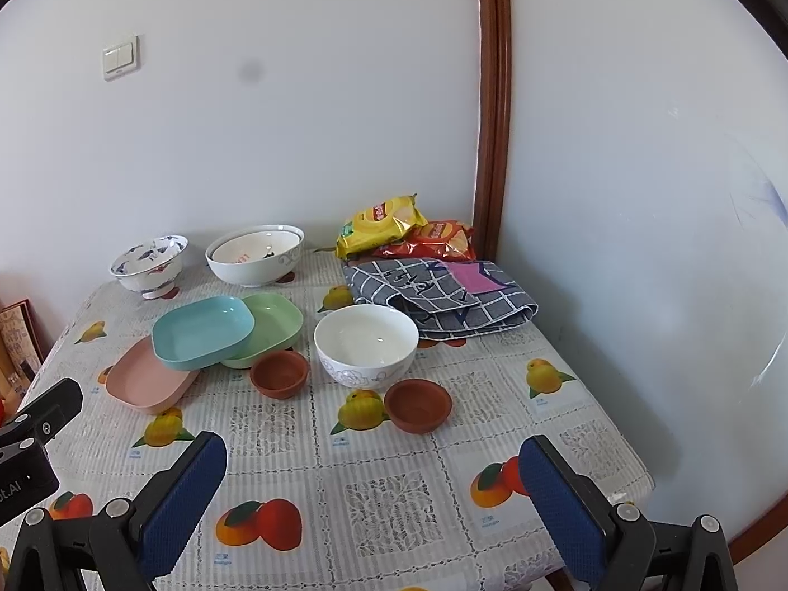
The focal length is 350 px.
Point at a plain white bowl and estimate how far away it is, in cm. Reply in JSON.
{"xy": [364, 343], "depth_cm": 44.6}
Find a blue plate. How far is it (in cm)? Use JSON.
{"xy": [203, 333], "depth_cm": 44.8}
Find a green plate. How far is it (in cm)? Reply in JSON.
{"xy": [277, 318], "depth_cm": 52.7}
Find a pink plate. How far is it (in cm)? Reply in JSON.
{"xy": [141, 381], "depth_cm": 40.6}
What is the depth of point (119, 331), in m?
0.51
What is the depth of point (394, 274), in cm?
55.8
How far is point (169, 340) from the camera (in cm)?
42.3
